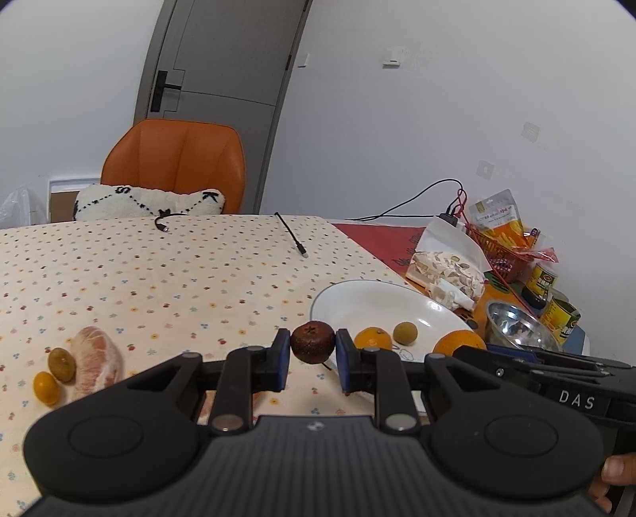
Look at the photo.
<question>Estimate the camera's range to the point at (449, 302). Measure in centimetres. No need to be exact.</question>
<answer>Close to 42 centimetres.</answer>
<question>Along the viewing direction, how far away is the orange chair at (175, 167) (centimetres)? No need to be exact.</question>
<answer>I'd estimate 84 centimetres.</answer>
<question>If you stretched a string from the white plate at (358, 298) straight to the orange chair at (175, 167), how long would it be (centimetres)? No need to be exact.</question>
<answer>It comes to 79 centimetres.</answer>
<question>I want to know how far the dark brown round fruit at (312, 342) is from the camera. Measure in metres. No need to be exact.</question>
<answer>Depth: 0.14 metres.</answer>
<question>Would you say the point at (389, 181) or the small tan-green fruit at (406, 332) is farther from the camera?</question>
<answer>The point at (389, 181) is the more distant one.</answer>
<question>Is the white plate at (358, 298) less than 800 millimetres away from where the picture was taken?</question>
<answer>yes</answer>
